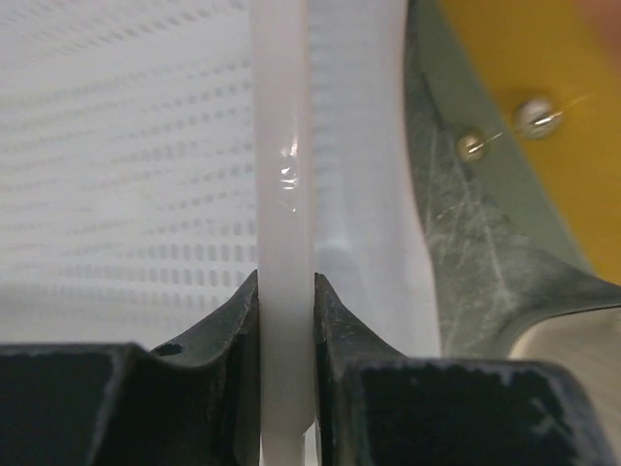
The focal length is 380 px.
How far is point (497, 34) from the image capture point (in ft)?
0.595

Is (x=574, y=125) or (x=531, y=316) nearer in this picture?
(x=574, y=125)

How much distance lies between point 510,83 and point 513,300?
20.1 centimetres

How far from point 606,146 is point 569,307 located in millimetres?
213

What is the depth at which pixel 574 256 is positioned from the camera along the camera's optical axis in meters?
0.232

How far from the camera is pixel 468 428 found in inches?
1.26

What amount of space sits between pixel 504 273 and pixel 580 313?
76 millimetres

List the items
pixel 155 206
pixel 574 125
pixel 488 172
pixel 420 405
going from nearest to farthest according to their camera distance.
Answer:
pixel 420 405
pixel 574 125
pixel 155 206
pixel 488 172

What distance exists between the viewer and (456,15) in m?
0.205

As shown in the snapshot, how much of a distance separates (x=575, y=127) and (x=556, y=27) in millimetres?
45

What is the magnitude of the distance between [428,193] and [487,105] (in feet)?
0.347

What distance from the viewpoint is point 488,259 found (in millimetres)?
322

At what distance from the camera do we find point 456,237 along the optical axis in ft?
1.054

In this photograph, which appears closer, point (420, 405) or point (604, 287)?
point (420, 405)

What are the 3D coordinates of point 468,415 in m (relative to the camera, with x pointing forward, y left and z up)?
(0.032, -0.014, -0.015)

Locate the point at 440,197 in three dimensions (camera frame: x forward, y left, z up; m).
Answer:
(0.320, -0.110, 0.032)

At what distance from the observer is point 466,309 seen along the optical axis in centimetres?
32.3

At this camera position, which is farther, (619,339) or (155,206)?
(619,339)

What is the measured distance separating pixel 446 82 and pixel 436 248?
0.132 meters

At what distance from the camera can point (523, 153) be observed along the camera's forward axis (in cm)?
21.5

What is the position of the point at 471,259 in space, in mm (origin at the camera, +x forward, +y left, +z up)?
(322, -137, -21)

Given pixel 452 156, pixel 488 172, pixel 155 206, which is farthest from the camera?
pixel 452 156

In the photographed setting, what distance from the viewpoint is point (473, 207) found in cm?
32.0
